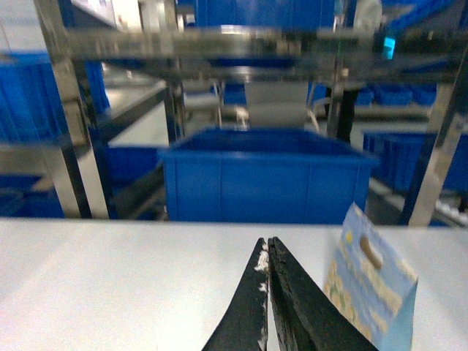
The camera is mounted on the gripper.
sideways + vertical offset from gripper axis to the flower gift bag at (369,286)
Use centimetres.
Right 13.2 centimetres / down 19.3 centimetres.

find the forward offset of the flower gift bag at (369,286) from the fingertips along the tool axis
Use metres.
0.141 metres.

